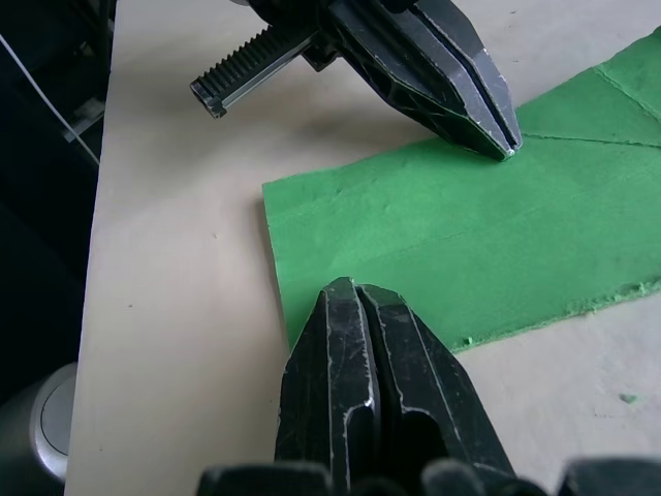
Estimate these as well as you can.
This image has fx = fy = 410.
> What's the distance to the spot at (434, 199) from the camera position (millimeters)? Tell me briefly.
From the lens, the spot at (434, 199) is about 121 mm away.
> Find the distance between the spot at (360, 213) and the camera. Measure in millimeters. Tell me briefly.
In camera coordinates, the spot at (360, 213) has a depth of 125 mm.
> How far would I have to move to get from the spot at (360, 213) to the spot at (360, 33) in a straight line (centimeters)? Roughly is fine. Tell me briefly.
Taking depth into account, the spot at (360, 213) and the spot at (360, 33) are 5 cm apart.
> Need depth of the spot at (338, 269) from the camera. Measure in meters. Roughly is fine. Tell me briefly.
From the lens, the spot at (338, 269) is about 0.11 m away.
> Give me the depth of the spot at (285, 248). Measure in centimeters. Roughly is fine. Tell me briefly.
Relative to the camera, the spot at (285, 248) sits at a depth of 12 cm.
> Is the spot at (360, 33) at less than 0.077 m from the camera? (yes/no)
No
